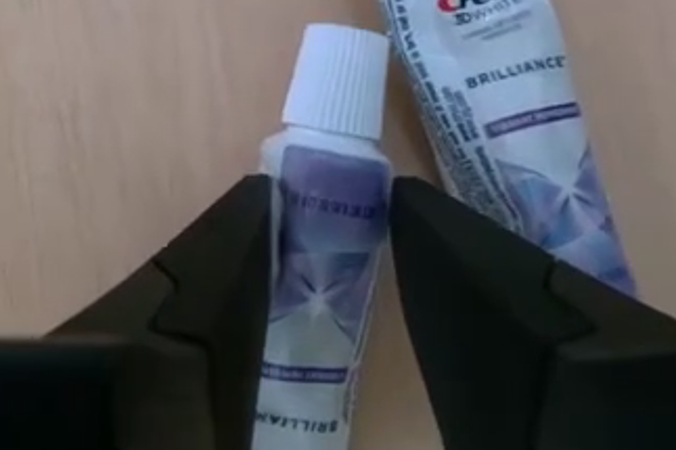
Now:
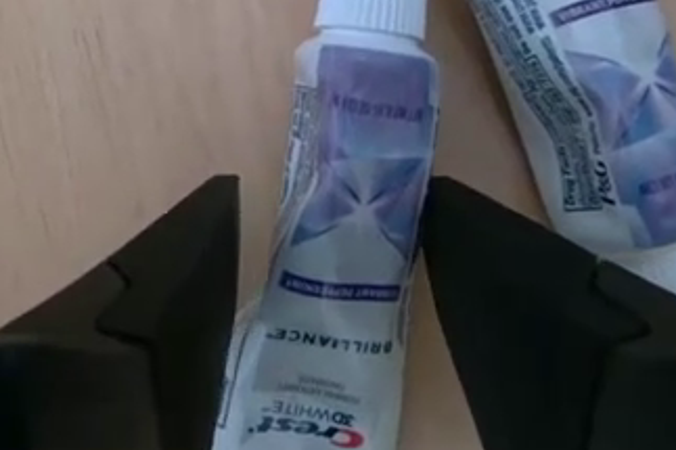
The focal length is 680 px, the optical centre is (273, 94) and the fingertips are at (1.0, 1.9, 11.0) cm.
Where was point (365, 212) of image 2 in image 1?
[318, 300]
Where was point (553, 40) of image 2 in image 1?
[486, 150]
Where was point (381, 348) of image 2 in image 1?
[328, 427]
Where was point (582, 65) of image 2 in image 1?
[511, 174]
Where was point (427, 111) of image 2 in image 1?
[379, 210]
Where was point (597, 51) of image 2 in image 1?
[524, 162]
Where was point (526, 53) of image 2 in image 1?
[462, 158]
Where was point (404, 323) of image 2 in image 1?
[350, 402]
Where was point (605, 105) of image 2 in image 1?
[529, 211]
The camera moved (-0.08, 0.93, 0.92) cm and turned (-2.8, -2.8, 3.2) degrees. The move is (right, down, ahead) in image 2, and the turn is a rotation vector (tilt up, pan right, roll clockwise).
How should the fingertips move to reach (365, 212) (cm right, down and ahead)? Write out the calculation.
Match in image 1: (318, 300)
Lens distortion: small
Corrected for the turn = (318, 300) rotated by (2.8, 2.8, -3.2) degrees = (361, 261)
Shift in y = 261 - 212 = 49 px
Pixels from centre = 261 - 94 = 167 px
Depth = (focal length × move down - pixels from centre × move ahead) / shift = (680 × 0.93 - 167 × 0.92) / 49 = (632.4 - 153.64) / 49 = 478.76 / 49 = 9.8 cm
Right of the camera = (x - centre x) × depth / focal length = (365 - 273) × 9.8 / 680 = 1.3 cm
Down from the camera = (y - centre y) × depth / focal length = (212 - 94) × 9.8 / 680 = 1.7 cm
Offset = (right, down, depth) - fingertips = (1.3, 1.7, 9.8) - (1.0, 1.9, 11.0) = (0.3, -0.2, -1.2) cm
Would the fingertips close on that exact spot? yes
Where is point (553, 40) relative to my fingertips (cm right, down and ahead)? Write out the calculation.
Match in image 1: (486, 150)
Lens distortion: small
Corrected for the turn = (486, 150) rotated by (2.8, 2.8, -3.2) degrees = (524, 104)
Shift in y = 104 - 40 = 64 px
Pixels from centre = 104 - 94 = 10 px
Depth = (focal length × move down - pixels from centre × move ahead) / shift = (680 × 0.93 - 10 × 0.92) / 64 = (632.4 - 9.2) / 64 = 623.2 / 64 = 9.7 cm
Right of the camera = (x - centre x) × depth / focal length = (553 - 273) × 9.7 / 680 = 4.0 cm
Down from the camera = (y - centre y) × depth / focal length = (40 - 94) × 9.7 / 680 = -0.8 cm
Offset = (right, down, depth) - fingertips = (4.0, -0.8, 9.7) - (1.0, 1.9, 11.0) = (3.0, -2.7, -1.3) cm
Would the fingertips close on that exact spot? no
